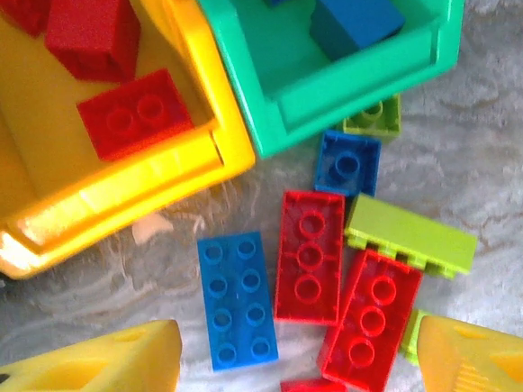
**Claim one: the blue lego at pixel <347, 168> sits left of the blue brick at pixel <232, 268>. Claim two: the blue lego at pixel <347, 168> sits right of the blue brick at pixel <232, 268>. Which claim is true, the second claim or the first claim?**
The second claim

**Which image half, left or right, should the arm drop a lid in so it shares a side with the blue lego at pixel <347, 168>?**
Right

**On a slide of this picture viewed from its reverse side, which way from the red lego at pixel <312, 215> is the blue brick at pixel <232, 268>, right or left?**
Right

